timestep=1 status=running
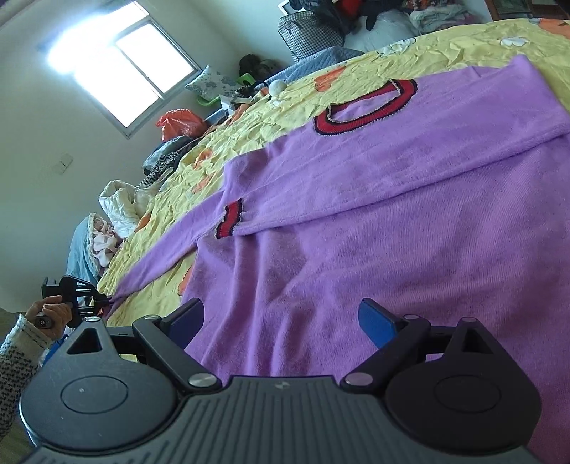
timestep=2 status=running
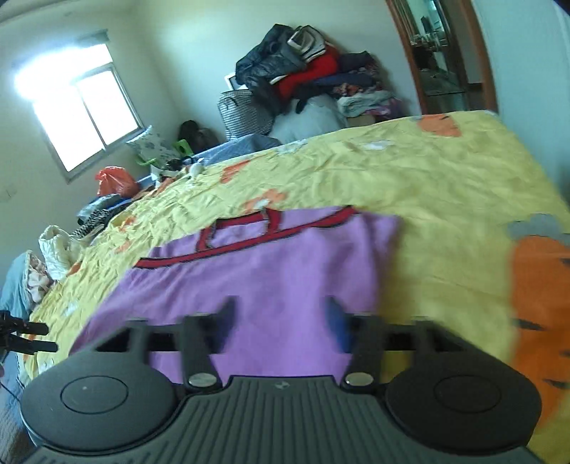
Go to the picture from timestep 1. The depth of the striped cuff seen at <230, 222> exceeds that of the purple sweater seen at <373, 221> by 0.128 m.
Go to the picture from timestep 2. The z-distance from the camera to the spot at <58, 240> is 0.797 m.
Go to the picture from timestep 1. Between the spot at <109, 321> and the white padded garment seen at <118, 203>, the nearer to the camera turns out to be the spot at <109, 321>.
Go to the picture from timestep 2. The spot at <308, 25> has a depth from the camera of 1.689 m.
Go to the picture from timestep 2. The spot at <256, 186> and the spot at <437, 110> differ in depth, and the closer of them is the spot at <256, 186>.
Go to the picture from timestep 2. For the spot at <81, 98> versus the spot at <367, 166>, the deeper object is the spot at <81, 98>.
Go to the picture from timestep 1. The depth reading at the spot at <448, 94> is 0.230 m.
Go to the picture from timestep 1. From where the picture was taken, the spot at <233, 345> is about 0.211 m away.
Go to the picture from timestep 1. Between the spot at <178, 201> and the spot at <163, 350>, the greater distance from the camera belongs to the spot at <178, 201>.
